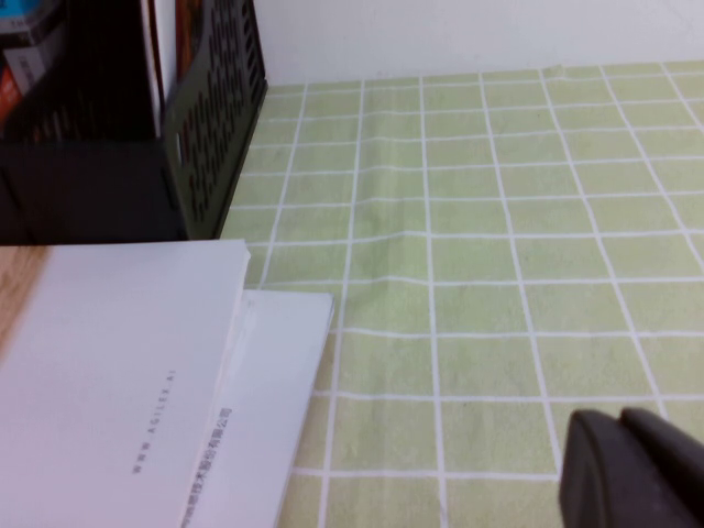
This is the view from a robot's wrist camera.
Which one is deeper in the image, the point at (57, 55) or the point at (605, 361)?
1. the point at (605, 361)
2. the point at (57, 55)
2. the point at (57, 55)
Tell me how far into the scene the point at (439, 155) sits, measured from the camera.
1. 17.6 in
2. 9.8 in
1. 17.6 in
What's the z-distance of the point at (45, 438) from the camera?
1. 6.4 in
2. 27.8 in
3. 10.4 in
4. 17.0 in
3. 10.4 in
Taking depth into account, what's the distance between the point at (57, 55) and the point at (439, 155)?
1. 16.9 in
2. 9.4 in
2. 9.4 in
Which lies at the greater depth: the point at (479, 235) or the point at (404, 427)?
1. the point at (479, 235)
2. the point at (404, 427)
1. the point at (479, 235)
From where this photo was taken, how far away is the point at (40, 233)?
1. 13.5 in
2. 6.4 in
1. 13.5 in
